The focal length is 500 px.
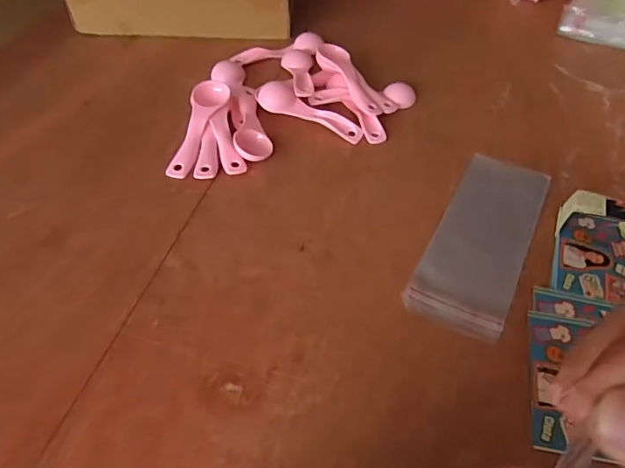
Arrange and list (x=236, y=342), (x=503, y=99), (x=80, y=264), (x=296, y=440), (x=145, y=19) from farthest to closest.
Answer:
(x=145, y=19)
(x=503, y=99)
(x=80, y=264)
(x=236, y=342)
(x=296, y=440)

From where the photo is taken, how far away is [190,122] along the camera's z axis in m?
0.477

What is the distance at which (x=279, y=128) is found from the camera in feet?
1.598

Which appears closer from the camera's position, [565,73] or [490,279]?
[490,279]

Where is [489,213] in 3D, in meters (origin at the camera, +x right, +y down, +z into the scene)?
(0.149, -0.017, 0.409)

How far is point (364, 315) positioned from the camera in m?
0.350

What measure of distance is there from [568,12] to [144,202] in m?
0.547

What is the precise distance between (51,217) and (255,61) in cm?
28.3

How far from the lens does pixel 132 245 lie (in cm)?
39.9

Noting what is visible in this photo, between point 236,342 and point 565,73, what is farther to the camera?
point 565,73

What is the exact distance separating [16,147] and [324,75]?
312mm

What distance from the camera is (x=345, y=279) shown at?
372mm

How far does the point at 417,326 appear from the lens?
0.341 metres

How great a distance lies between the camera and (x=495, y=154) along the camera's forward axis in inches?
18.23

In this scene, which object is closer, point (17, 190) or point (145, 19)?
point (17, 190)

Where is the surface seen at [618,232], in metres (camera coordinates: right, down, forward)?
(0.248, -0.001, 0.385)

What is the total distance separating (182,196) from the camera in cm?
43.6

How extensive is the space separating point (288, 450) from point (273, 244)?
0.160m

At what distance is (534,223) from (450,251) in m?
0.082

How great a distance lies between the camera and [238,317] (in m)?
0.353

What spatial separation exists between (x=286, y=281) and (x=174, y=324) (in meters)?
0.084

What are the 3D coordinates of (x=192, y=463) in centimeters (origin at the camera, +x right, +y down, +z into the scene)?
(-6.8, 13.2, 29.0)

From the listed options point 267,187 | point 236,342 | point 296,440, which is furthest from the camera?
point 267,187
